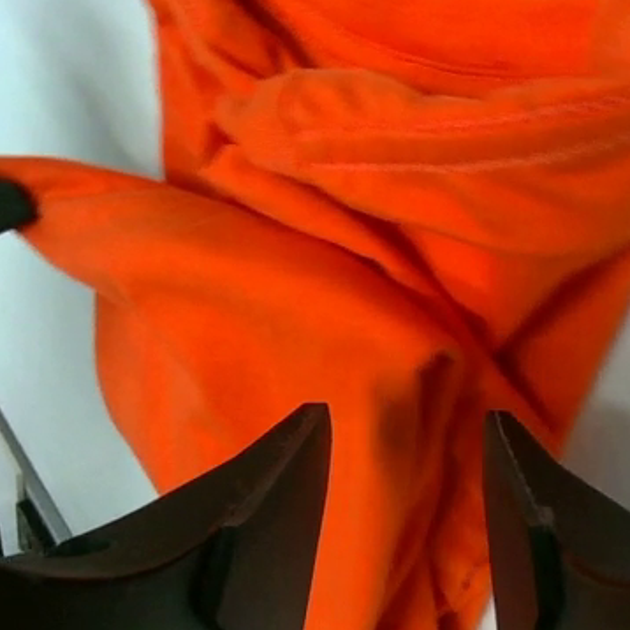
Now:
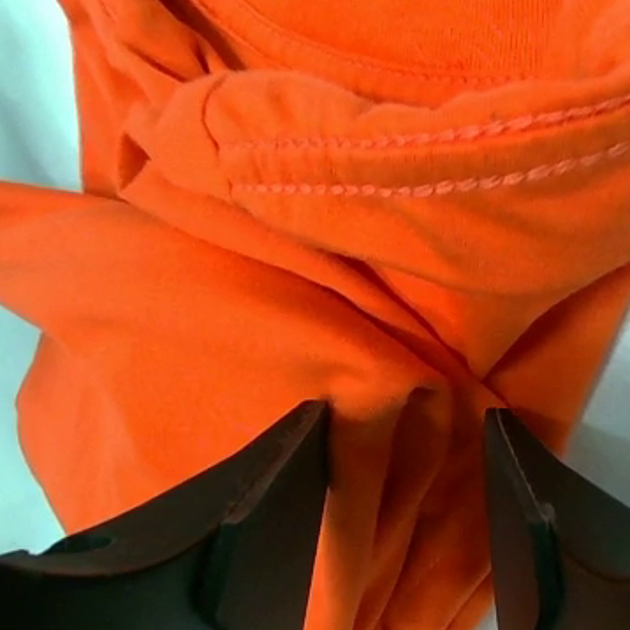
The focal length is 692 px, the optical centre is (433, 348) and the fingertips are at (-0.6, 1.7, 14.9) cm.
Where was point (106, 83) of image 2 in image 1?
[190, 77]
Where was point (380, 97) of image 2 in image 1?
[434, 90]
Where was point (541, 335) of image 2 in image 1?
[564, 293]
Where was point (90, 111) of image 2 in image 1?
[174, 101]
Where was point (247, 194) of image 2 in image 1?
[317, 172]
